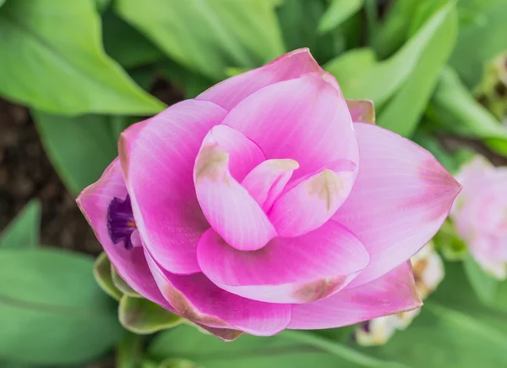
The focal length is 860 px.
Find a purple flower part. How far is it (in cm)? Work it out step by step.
Pixel: (121, 222)
Endpoints: (118, 198), (126, 249)
Span in pixels = sqrt((126 - 118)^2 + (249 - 198)^2) = 52 px
Real span: about 1.1 cm
Depth = focal length * real span / span in pixels = 860 * 1.1 / 52 = 18.2 cm
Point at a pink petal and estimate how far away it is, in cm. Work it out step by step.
Pixel: (168, 179)
Endpoints: (165, 267), (173, 105)
Span in pixels = sqrt((173 - 165)^2 + (267 - 105)^2) = 162 px
Real span: about 3.5 cm
Depth = focal length * real span / span in pixels = 860 * 3.5 / 162 = 18.6 cm
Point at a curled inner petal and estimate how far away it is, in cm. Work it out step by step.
Pixel: (227, 189)
Endpoints: (215, 127), (247, 249)
Span in pixels = sqrt((247 - 215)^2 + (249 - 127)^2) = 126 px
Real span: about 2.6 cm
Depth = focal length * real span / span in pixels = 860 * 2.6 / 126 = 17.7 cm
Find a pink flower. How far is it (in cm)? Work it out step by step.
Pixel: (270, 205)
Endpoints: (78, 201), (449, 208)
Span in pixels = sqrt((449 - 78)^2 + (208 - 201)^2) = 371 px
Real span: about 8.0 cm
Depth = focal length * real span / span in pixels = 860 * 8.0 / 371 = 18.5 cm
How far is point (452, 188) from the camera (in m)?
0.189
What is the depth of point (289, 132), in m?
0.190
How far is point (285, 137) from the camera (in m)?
0.190
